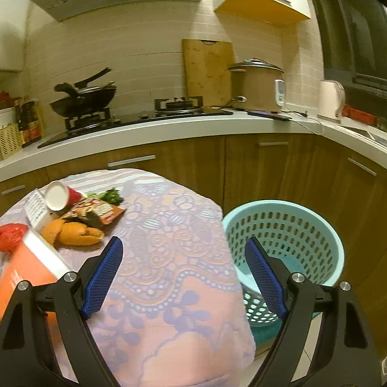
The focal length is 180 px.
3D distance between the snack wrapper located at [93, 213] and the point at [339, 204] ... 82.6 cm
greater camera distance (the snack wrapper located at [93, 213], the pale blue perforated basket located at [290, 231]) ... the pale blue perforated basket
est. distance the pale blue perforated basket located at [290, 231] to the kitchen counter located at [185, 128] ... 40.2 cm
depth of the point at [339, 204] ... 57.9 cm
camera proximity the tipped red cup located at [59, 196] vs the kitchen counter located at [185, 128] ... the tipped red cup
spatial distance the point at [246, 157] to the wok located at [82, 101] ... 63.6 cm
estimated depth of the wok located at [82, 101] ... 52.3 cm
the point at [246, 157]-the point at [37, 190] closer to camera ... the point at [37, 190]
